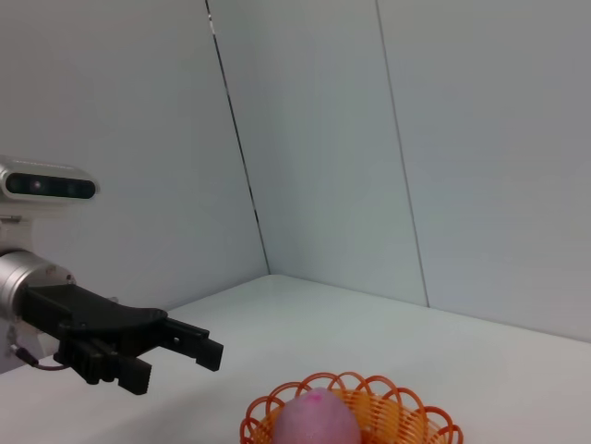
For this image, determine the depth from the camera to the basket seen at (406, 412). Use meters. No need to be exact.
0.45 m
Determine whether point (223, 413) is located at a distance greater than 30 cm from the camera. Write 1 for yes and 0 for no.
1
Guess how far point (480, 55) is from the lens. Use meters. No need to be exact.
0.56 m
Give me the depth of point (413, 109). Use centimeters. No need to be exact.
65 cm
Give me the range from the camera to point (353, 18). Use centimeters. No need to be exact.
69 cm
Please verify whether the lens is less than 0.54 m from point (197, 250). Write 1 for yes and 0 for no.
0
